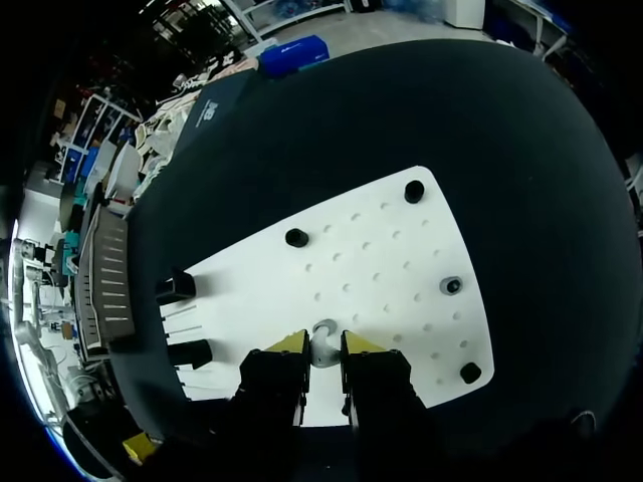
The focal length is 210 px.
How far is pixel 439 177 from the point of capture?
0.126 m

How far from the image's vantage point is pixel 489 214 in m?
0.112

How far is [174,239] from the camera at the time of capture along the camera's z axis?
202 mm

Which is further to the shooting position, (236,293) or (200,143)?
(200,143)

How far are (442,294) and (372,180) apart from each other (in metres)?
0.089

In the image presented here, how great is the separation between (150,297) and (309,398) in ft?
0.816

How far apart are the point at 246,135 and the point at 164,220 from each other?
0.155 meters

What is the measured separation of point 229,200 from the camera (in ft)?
0.585

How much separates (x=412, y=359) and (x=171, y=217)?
0.943 ft

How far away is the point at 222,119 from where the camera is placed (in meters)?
0.209

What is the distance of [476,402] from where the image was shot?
9.5 cm

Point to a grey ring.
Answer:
(452, 287)

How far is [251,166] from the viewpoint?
0.577ft

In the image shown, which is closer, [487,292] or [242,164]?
[487,292]

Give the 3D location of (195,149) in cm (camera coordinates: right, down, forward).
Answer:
(-17.2, -13.6, 21.7)

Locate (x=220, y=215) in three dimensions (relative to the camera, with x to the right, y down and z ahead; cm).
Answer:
(-9.9, -3.5, 17.9)

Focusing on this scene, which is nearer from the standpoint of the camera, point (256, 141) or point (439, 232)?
point (439, 232)

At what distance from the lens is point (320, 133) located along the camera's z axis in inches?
6.24
